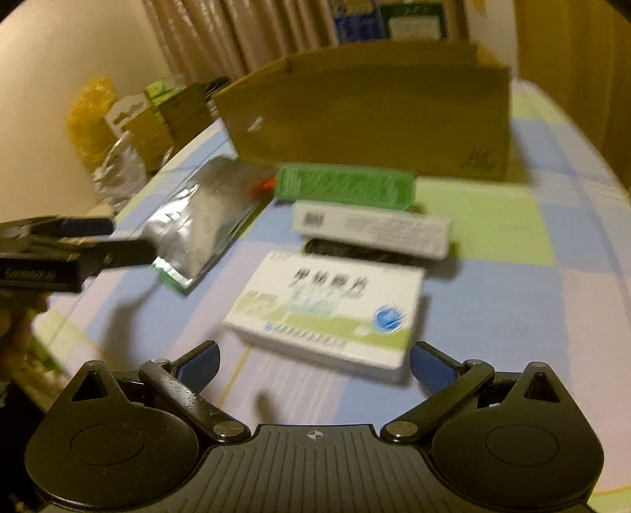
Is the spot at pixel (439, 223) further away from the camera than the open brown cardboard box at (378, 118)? No
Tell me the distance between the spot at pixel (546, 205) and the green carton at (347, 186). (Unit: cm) 20.8 cm
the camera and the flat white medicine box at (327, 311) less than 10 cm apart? No
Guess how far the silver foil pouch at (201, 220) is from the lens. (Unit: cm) 26.0 cm
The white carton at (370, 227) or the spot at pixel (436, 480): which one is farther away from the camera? The white carton at (370, 227)
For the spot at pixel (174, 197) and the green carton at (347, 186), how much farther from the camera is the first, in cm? 5.0 cm
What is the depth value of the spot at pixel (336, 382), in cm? 16.6 cm
